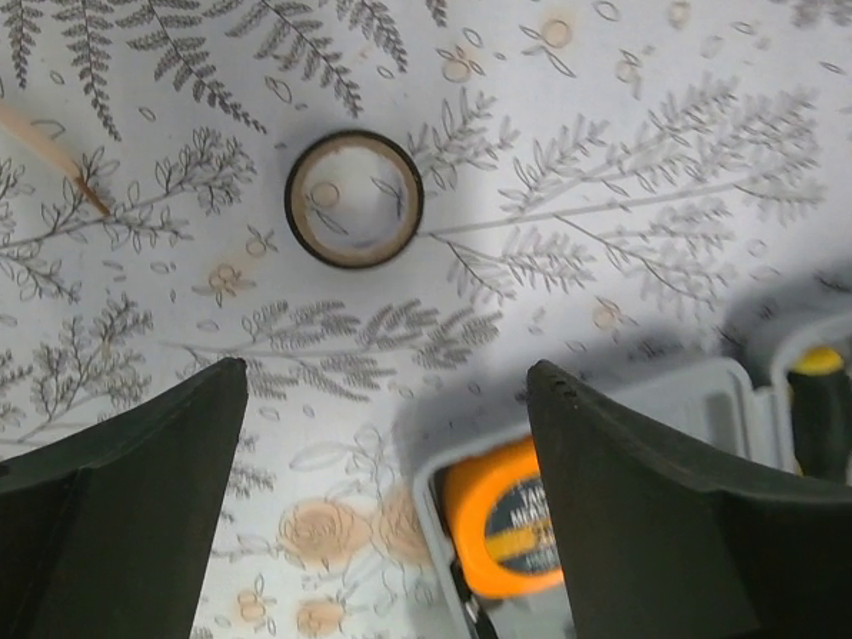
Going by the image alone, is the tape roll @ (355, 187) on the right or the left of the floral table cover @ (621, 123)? Left.
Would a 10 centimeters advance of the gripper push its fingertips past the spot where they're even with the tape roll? Yes.
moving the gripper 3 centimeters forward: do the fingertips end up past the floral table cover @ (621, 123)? No.
